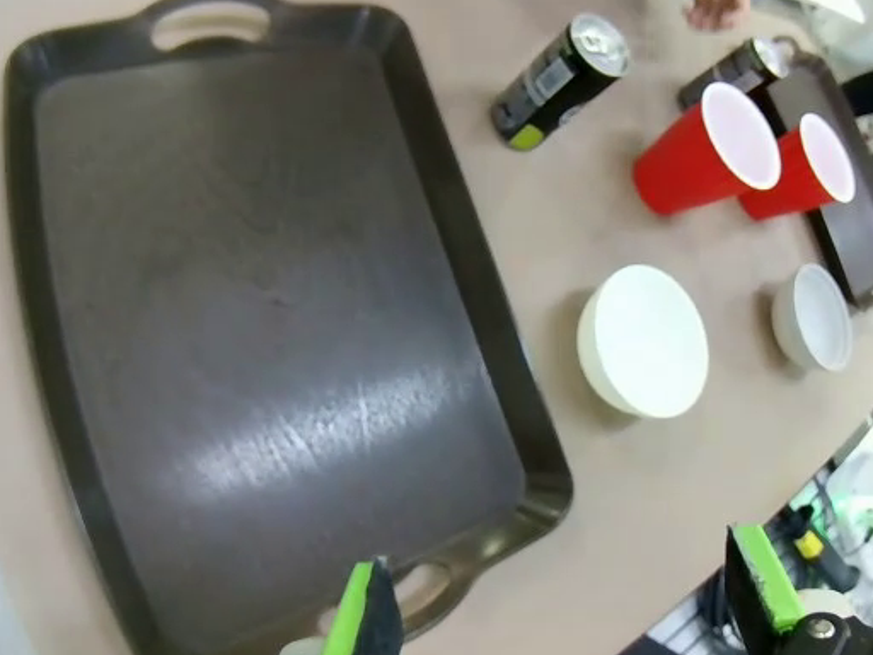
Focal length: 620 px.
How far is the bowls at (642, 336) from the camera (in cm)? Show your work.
True size ≈ 11.4 cm
Opposite edges: (642, 265), (642, 417)
Size in the image = 417 - 265 = 152 px
Distance from the camera = focal length * true size / size in the image = 620 * 11.4 / 152 = 46.5 cm
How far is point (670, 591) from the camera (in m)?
0.438
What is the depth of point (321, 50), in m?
0.391
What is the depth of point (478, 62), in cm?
46.5
